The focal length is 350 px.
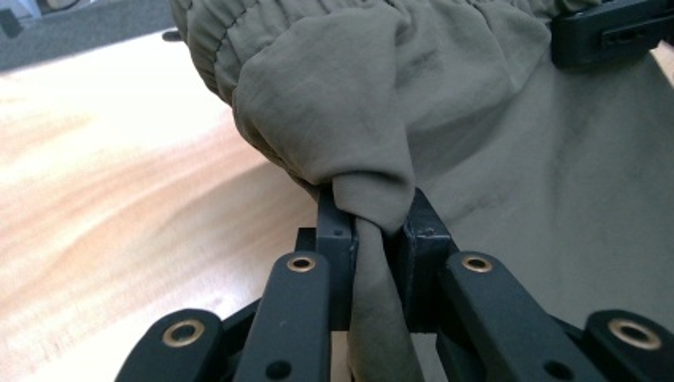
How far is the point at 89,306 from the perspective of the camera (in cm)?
15.3

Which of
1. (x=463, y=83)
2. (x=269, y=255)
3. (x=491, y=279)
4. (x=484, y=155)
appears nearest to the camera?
(x=491, y=279)

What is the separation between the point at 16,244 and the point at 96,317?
0.054 m

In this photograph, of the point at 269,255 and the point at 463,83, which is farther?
the point at 269,255

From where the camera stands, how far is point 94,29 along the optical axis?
1097mm

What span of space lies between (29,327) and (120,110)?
0.123m

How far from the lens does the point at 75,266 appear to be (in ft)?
0.524

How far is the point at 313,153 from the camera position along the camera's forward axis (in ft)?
0.284

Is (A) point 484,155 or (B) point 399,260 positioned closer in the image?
(B) point 399,260

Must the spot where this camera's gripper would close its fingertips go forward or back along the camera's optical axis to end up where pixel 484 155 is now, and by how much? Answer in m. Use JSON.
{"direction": "forward", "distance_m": 0.035}

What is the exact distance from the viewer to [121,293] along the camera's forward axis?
0.158m

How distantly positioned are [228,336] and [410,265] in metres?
0.042

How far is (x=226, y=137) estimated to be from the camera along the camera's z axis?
0.692ft

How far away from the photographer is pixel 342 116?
0.276 ft

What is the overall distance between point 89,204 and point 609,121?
0.885ft

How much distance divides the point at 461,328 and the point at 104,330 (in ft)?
0.506

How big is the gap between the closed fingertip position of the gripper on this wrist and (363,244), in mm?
30

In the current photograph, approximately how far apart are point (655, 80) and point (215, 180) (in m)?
0.245

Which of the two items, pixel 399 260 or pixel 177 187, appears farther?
pixel 177 187

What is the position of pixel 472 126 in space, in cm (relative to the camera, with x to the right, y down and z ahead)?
(5.1, -2.5, 13.0)

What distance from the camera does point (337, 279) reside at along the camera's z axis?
0.081 meters

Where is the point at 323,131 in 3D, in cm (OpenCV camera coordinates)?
(-0.3, -1.5, 8.5)

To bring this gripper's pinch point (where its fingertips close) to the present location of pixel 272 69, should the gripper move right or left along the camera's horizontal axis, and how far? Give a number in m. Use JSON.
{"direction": "left", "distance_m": 0.026}

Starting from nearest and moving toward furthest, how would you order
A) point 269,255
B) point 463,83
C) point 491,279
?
1. point 491,279
2. point 463,83
3. point 269,255

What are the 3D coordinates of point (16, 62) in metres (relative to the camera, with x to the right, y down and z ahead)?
(-0.913, -0.366, 0.978)

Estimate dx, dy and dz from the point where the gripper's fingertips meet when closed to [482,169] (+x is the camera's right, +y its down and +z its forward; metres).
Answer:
(0.053, -0.017, 0.034)

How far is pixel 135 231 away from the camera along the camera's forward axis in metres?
0.173
